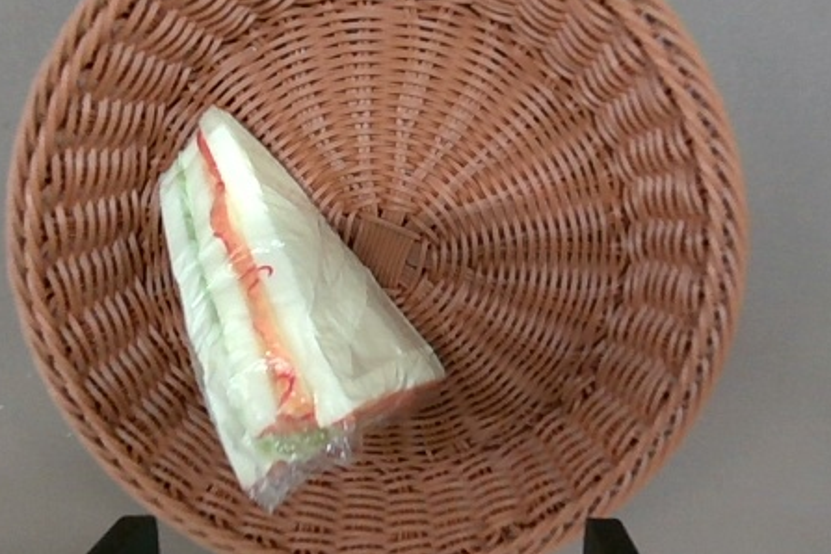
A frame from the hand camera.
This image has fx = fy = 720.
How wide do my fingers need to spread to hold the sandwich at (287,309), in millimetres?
around 71 millimetres
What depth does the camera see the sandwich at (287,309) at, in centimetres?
around 23.9 centimetres
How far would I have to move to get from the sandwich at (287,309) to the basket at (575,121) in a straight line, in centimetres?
around 15.4 centimetres
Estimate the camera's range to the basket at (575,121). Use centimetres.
around 31.1 centimetres
